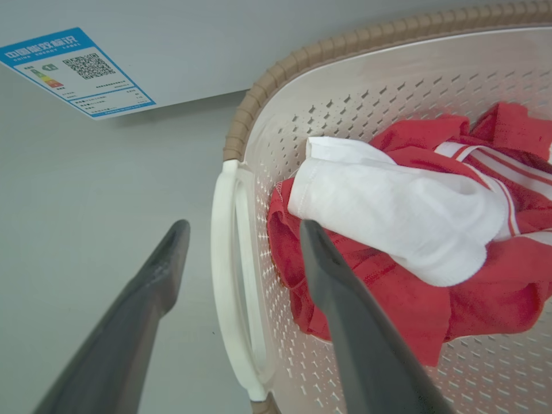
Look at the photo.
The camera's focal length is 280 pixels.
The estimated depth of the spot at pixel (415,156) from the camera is 21.5 cm.
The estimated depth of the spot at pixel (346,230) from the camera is 18.4 cm.
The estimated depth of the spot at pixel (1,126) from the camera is 30.8 cm.
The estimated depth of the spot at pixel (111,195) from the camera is 30.4 cm.
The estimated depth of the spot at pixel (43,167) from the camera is 30.6 cm.
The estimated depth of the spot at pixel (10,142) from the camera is 30.7 cm.
